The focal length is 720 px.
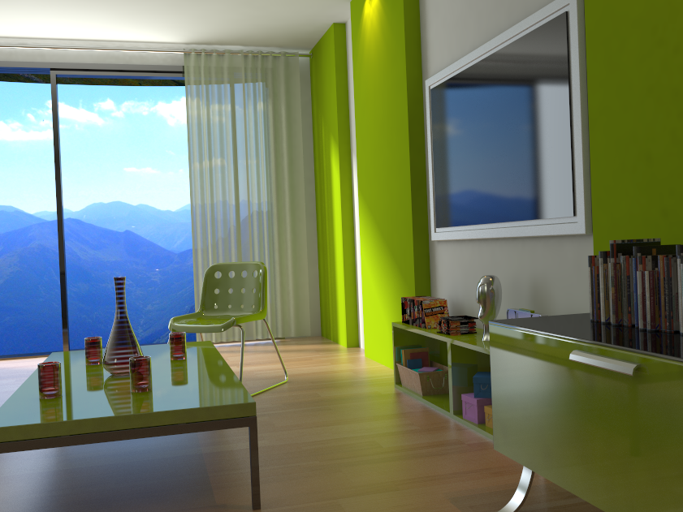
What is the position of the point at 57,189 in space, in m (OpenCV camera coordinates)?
(-2.41, -0.57, 6.14)

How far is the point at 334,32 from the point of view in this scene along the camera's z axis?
5.81 m

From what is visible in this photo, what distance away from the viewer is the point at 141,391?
255 centimetres

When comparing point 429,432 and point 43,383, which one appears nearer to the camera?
point 43,383

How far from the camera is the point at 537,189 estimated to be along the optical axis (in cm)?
304

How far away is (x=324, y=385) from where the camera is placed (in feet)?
14.2

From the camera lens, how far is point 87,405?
2.37 metres

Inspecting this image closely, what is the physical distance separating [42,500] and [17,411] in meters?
0.39

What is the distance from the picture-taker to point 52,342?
11.8m

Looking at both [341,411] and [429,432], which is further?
[341,411]

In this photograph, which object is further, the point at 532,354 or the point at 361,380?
the point at 361,380

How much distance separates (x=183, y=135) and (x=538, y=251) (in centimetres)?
1014

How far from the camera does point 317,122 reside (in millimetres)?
6468

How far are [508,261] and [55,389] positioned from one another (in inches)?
79.7

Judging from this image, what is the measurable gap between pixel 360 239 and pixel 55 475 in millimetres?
3023

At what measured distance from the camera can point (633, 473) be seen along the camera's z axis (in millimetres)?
1595

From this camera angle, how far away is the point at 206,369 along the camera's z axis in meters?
2.98

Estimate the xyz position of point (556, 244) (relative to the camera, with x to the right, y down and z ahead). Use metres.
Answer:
(0.89, -0.05, 2.97)

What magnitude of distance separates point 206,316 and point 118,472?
1831mm

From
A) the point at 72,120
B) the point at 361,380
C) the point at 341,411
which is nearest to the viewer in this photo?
the point at 341,411

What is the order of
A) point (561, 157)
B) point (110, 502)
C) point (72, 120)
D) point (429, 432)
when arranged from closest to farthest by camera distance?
point (110, 502), point (561, 157), point (429, 432), point (72, 120)

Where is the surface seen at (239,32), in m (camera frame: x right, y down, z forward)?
(-0.84, -1.85, 5.99)

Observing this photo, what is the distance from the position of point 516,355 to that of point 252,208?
4.59m
